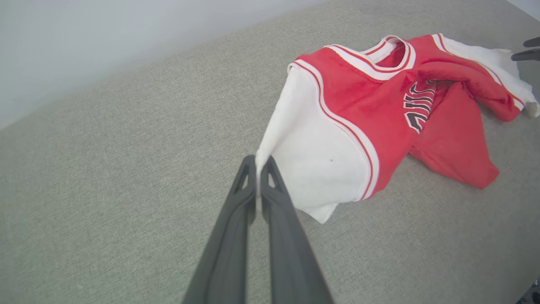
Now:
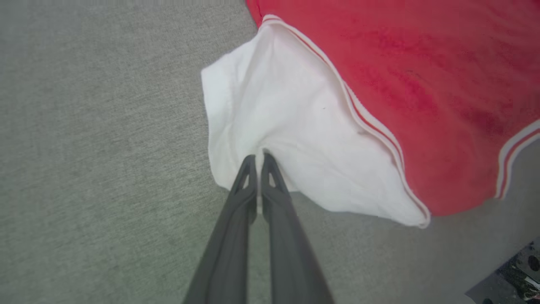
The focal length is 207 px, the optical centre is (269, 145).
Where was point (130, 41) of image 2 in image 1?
[198, 209]
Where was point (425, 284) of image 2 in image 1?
out of view
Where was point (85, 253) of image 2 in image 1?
out of view
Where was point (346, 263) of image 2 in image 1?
out of view
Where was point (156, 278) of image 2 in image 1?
out of view
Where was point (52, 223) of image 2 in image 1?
out of view
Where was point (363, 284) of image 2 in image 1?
out of view
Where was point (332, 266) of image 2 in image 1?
out of view
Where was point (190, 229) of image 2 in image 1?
out of view
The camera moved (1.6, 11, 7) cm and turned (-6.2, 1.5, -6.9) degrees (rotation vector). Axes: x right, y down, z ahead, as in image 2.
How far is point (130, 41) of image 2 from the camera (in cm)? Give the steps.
In image 1: (198, 209)
Lens distortion: small
With the camera's turn undone = (198, 209) rotated by (6.2, -1.5, 6.9) degrees = (188, 177)
Disparity in y = 177 − 41 = 136 px
Pixels from centre = 177 − 145 = 32 px
Depth = (focal length × move down − pixels from centre × move ahead) ÷ disparity = (207 × 11 − 32 × 7) ÷ 136 = (2277 − 224) ÷ 136 = 2053 ÷ 136 = 15.1 cm
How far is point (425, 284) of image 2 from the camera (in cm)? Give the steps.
In image 1: out of view, so can't triangulate
Depth ≈ 12.5 cm
